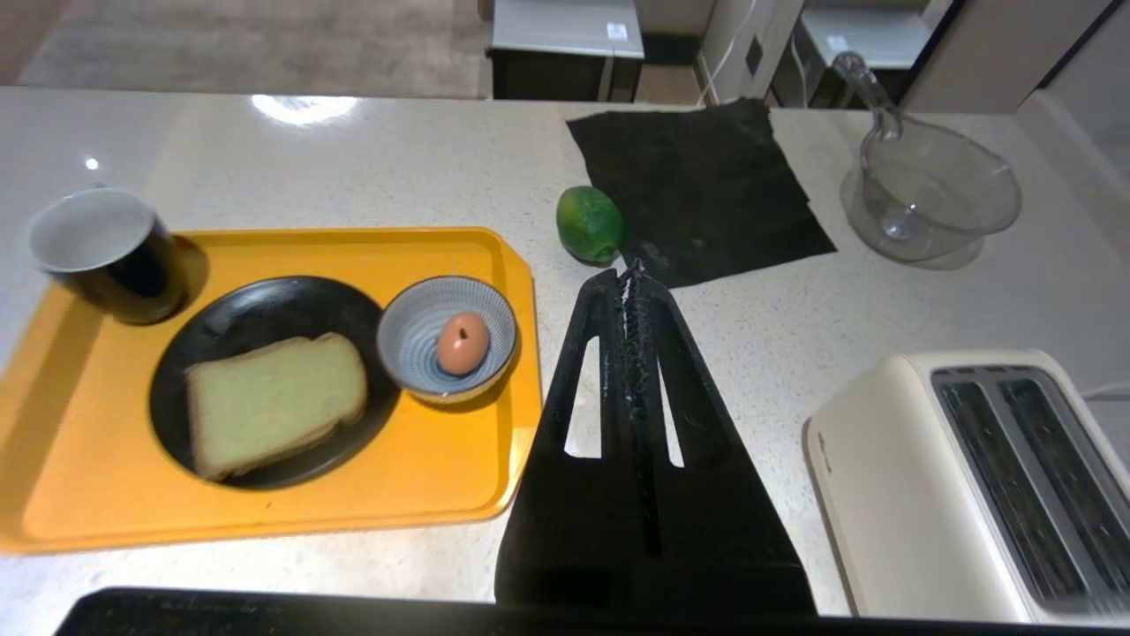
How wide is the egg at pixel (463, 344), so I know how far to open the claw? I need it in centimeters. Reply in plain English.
A grasp on the egg at pixel (463, 344) requires a jaw opening of about 4.1 cm.
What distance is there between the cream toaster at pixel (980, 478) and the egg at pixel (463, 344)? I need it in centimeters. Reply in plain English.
Straight-line distance, the cream toaster at pixel (980, 478) to the egg at pixel (463, 344): 36.9 cm.
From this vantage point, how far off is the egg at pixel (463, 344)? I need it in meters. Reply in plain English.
The distance from the camera to the egg at pixel (463, 344) is 0.481 m.
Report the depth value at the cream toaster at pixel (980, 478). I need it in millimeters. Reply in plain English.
Relative to the camera, the cream toaster at pixel (980, 478) sits at a depth of 331 mm.
